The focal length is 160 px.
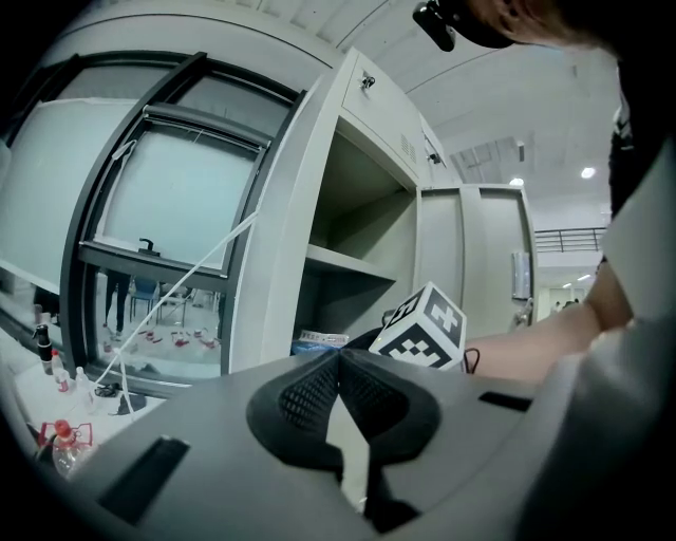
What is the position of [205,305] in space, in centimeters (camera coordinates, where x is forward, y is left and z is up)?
(88.4, 89.5, -24.0)

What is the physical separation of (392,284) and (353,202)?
0.30 meters

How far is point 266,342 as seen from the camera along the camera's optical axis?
13.9 cm

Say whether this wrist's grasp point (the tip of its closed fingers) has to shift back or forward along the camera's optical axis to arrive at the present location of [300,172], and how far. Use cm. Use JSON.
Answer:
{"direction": "forward", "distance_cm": 5.2}

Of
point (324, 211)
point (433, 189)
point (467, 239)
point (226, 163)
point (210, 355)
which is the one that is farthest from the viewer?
point (210, 355)

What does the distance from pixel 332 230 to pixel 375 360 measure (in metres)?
0.60

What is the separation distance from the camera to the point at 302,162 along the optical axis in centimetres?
16.3

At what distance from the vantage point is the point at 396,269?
0.38 metres

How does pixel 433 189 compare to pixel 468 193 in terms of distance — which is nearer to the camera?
pixel 468 193

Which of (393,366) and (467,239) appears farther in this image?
(467,239)

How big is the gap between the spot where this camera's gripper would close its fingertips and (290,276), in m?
0.09

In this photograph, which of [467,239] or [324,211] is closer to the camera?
[467,239]

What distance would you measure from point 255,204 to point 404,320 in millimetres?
868

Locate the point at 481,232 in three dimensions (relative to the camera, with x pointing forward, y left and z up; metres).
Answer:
(0.253, -0.288, 0.075)

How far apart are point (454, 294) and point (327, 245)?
1.609 ft

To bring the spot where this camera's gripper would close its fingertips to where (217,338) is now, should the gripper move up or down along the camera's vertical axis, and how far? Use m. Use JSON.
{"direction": "down", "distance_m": 0.452}

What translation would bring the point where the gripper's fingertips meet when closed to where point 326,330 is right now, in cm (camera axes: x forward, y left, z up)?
(44.0, 4.8, -16.1)

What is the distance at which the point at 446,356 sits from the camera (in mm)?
115

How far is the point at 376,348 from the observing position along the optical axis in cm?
14.6

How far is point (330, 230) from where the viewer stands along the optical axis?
0.66 meters

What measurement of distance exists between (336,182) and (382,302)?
0.34 meters

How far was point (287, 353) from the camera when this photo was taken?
0.496 ft

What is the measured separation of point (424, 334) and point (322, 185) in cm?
43.7

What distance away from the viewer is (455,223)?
29.0 centimetres

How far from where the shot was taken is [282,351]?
0.15 m

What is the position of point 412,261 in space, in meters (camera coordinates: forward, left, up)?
(0.343, -0.169, 0.020)

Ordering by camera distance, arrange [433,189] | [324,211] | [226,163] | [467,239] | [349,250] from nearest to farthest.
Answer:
[467,239], [433,189], [349,250], [324,211], [226,163]
